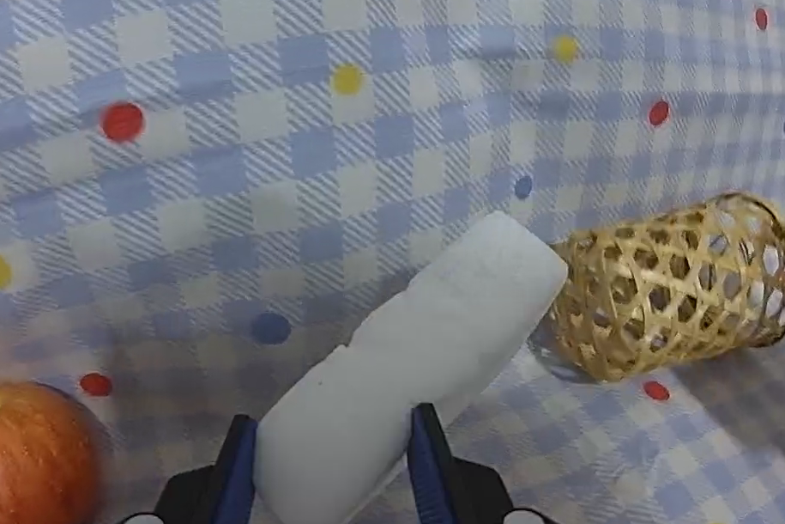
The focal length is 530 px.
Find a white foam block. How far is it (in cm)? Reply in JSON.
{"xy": [335, 435], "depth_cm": 11.5}
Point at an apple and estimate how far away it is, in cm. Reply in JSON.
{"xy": [6, 466], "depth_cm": 15.9}
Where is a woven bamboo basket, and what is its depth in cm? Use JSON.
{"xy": [702, 281], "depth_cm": 19.0}
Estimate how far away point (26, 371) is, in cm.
19.1
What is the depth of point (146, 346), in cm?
20.2
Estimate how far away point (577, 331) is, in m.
0.216
